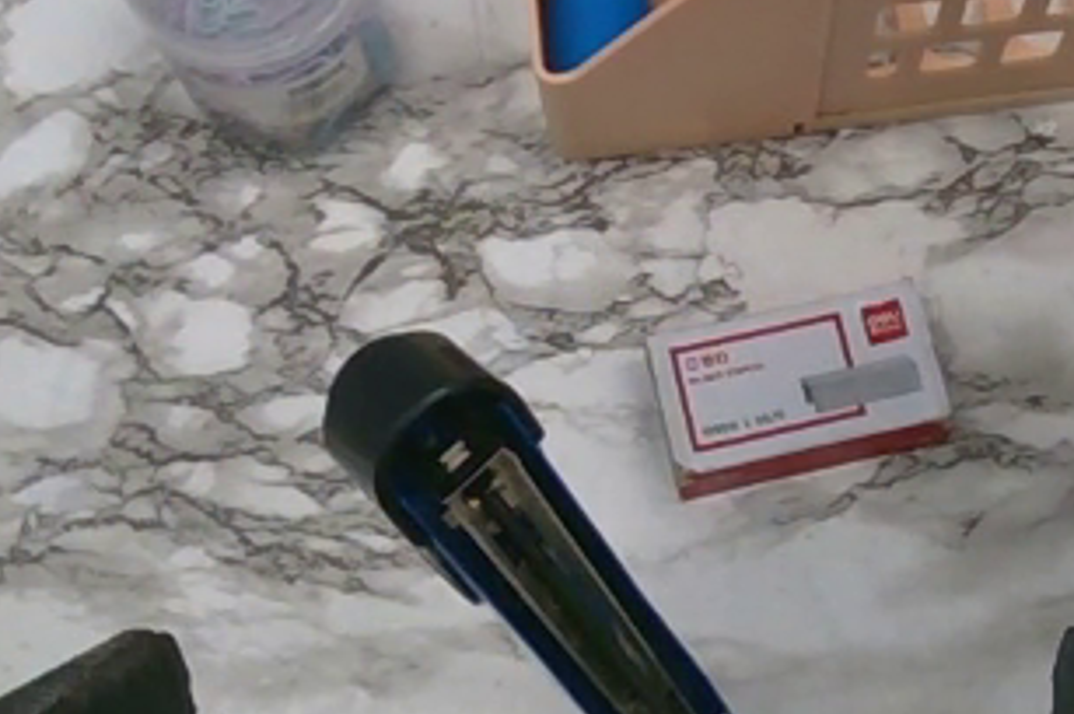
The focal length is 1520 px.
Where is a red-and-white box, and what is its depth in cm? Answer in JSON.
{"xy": [802, 386], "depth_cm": 36.6}
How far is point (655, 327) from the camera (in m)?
0.386
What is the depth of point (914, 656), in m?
0.365
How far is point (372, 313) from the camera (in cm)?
38.9
